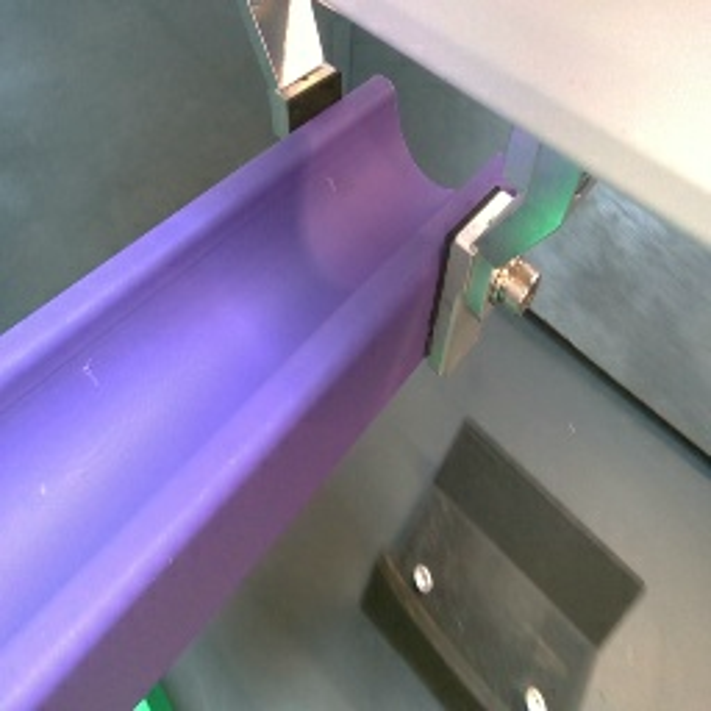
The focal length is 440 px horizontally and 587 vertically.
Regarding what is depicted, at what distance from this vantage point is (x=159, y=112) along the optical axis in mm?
315

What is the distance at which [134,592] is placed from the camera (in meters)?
0.079

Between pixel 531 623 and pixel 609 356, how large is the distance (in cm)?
17.2

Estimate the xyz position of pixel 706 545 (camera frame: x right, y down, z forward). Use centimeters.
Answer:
(24.4, 9.5, 29.3)

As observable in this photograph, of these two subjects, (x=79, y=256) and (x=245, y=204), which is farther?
(x=79, y=256)

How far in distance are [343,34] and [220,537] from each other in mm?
412

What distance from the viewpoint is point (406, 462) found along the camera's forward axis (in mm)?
302

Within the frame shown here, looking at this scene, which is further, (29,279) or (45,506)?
(29,279)

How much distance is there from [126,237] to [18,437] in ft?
0.753

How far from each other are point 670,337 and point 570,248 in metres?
0.086

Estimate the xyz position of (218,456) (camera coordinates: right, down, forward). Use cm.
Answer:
(-2.7, 1.5, 9.0)

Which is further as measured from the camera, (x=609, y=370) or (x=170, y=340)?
(x=609, y=370)

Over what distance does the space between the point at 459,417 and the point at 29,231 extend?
11.93 inches

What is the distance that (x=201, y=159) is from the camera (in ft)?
1.101

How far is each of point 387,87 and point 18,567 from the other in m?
0.149

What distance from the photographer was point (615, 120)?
0.200ft

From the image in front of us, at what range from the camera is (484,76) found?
71mm

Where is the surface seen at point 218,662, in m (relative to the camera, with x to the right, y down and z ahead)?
(-0.072, 0.128, 0.242)

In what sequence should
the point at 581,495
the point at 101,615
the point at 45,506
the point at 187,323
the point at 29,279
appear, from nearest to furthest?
the point at 101,615, the point at 45,506, the point at 187,323, the point at 29,279, the point at 581,495

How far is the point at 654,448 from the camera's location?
322mm

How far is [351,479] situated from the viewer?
0.964 ft

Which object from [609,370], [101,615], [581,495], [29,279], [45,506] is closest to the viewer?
[101,615]

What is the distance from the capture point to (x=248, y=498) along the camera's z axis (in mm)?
96
